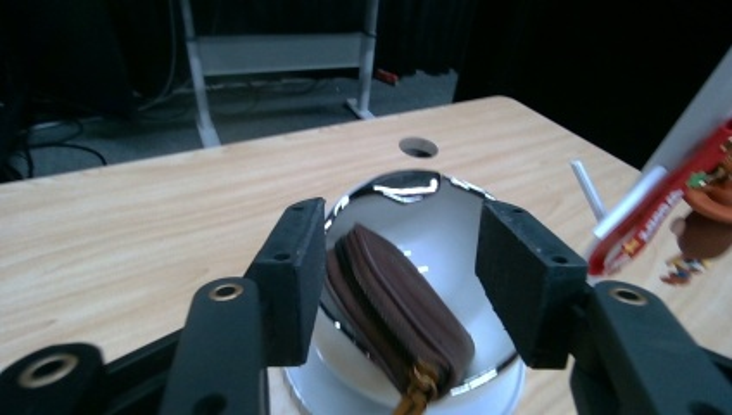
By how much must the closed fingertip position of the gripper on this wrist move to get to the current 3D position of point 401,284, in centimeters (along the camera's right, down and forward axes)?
(0.5, 2.4, 4.3)

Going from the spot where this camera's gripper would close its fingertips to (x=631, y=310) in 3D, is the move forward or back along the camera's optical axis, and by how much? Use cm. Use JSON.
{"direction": "back", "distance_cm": 5.2}

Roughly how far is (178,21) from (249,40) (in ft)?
0.908

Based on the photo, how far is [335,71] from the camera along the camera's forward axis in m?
2.161

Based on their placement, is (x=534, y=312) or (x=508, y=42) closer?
(x=534, y=312)

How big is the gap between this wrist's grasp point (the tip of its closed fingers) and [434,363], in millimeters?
59

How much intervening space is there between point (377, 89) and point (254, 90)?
0.745 metres

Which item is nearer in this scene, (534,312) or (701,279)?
(534,312)

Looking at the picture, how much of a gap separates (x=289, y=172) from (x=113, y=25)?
1212 mm

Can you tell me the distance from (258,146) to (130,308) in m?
0.230

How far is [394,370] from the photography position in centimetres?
14.7

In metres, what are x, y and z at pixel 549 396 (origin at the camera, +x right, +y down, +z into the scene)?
(0.122, 0.125, 0.247)

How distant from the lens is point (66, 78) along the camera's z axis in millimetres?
1402

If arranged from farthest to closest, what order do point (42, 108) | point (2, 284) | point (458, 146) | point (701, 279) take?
point (42, 108) > point (458, 146) > point (701, 279) > point (2, 284)

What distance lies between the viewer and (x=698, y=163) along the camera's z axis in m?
0.195

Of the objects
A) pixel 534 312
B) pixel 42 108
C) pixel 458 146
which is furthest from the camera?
pixel 42 108

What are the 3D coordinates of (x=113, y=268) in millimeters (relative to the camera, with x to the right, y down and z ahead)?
(-194, 47, 285)

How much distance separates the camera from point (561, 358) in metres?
0.076

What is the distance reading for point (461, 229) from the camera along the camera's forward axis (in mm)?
245

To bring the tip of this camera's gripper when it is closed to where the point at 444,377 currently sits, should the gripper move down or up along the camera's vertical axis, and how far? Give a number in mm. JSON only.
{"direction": "down", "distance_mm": 56}

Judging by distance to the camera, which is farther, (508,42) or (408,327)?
(508,42)

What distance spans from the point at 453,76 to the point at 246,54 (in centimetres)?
158.5

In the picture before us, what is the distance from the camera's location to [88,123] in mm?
1633

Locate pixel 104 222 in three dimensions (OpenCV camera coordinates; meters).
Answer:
(-0.226, 0.012, 0.321)

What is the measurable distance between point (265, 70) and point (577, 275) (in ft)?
5.697

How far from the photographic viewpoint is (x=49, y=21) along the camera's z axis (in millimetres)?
1263

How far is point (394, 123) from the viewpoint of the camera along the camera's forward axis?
51.7 cm
